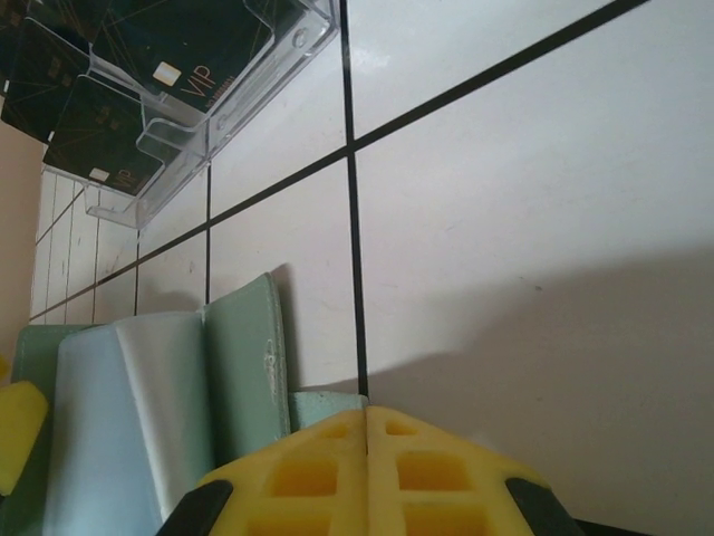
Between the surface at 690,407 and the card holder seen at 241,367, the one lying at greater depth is the card holder seen at 241,367.
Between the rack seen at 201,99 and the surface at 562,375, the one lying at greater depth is the rack seen at 201,99.
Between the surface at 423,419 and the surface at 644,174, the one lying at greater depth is the surface at 423,419.
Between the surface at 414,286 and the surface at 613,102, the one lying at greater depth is the surface at 414,286.
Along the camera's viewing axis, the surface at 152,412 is 6.0 inches out.
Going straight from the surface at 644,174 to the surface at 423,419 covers 2.9 inches.
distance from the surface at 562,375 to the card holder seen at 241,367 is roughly 4.7 inches
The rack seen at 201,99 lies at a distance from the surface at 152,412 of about 5.4 inches.
